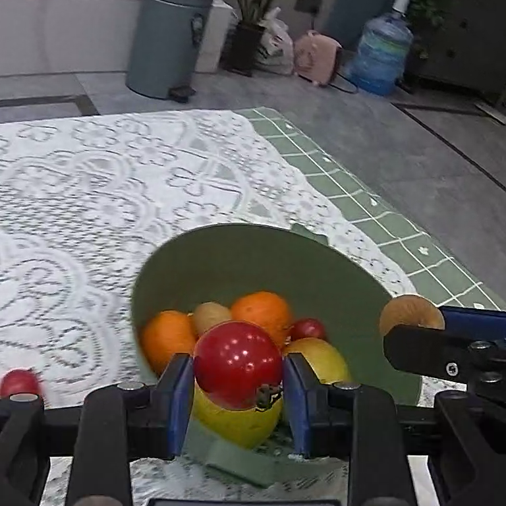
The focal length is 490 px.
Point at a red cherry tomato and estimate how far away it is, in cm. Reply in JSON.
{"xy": [235, 357], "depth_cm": 14.7}
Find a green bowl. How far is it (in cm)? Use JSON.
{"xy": [213, 262], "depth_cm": 36.8}
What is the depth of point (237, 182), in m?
0.578
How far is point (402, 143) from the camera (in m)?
2.020
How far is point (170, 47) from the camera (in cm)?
158.0
